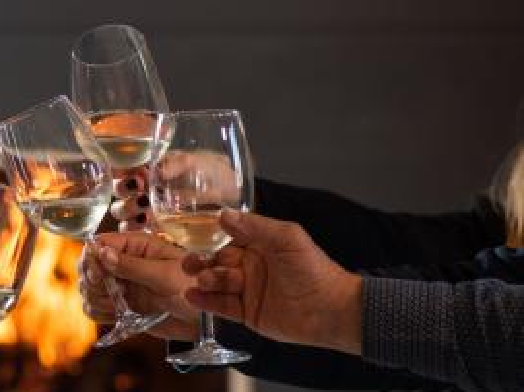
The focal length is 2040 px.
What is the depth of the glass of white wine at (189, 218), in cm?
161.1
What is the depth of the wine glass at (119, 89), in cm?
173.4
